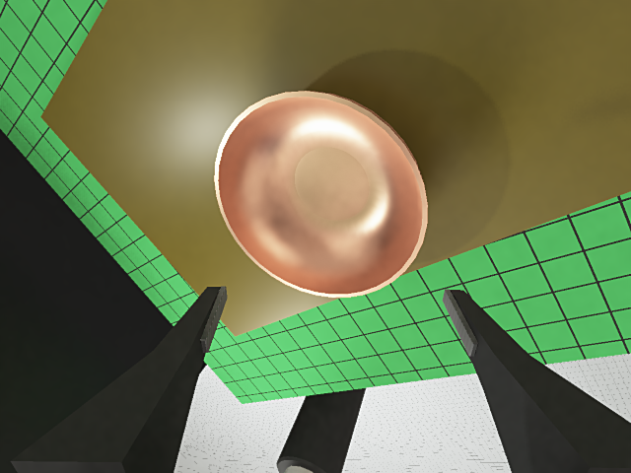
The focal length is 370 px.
To grasp the surface at <215, 30>, the jaws have to slide left.
Relative to the gripper, the surface at <501, 202> is on the right.
Laterally, the bowl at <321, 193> lies away from the gripper tips by 0.4 cm to the left.
To line the gripper up with the surface at <215, 30> in its own frame, it must move 10.8 cm up.
